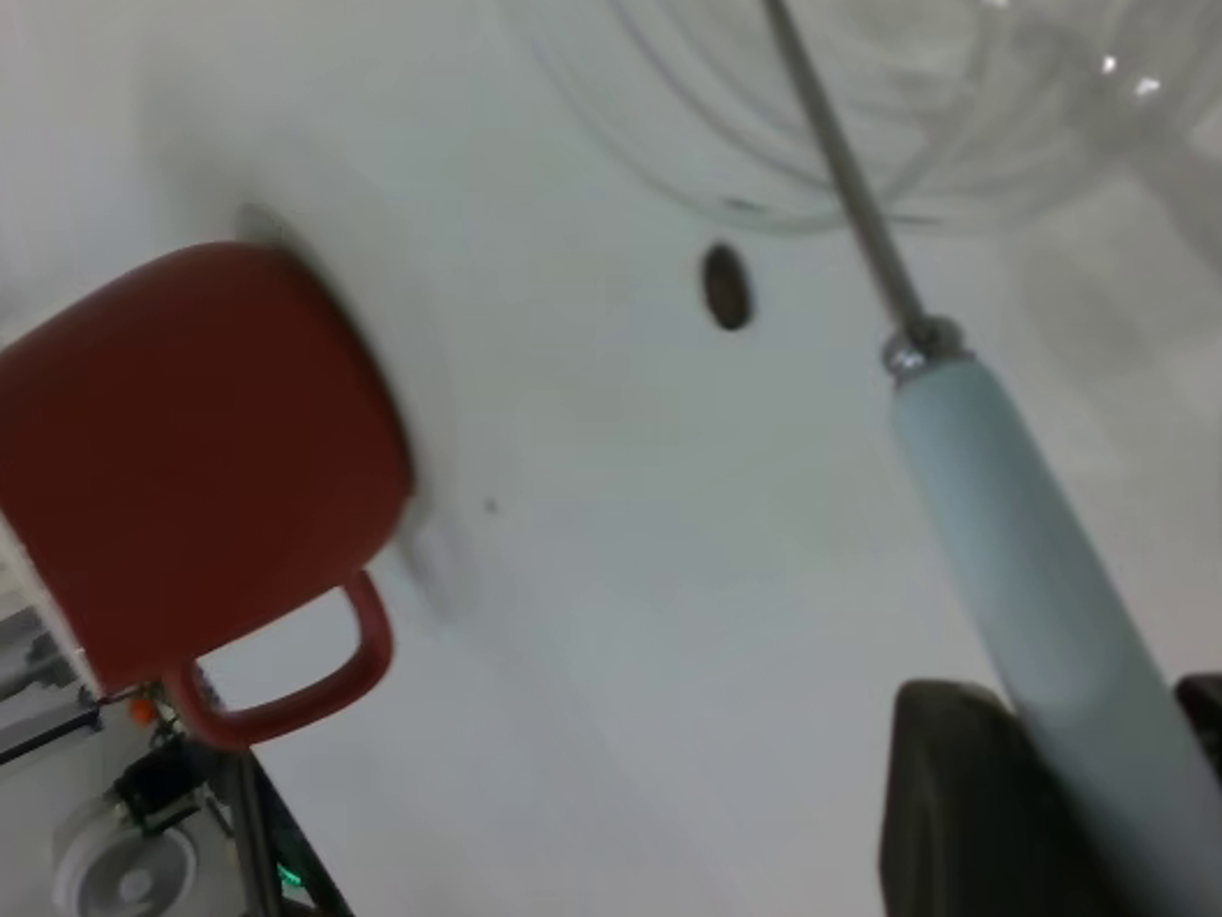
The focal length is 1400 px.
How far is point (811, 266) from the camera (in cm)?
17.9
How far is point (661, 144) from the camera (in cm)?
19.2
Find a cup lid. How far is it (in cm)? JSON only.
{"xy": [945, 40], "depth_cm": 14.3}
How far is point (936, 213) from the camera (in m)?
0.156
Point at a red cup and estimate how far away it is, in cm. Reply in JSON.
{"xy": [172, 456], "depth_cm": 30.7}
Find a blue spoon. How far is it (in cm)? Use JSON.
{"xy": [1040, 569], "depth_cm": 10.4}
